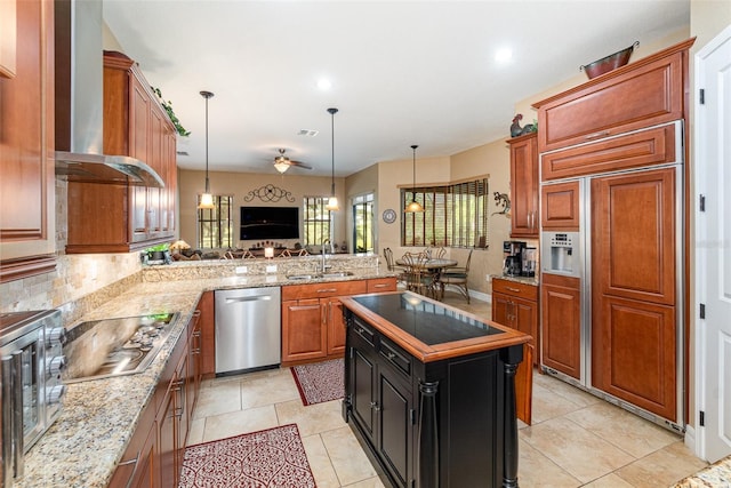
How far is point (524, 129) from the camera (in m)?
3.717
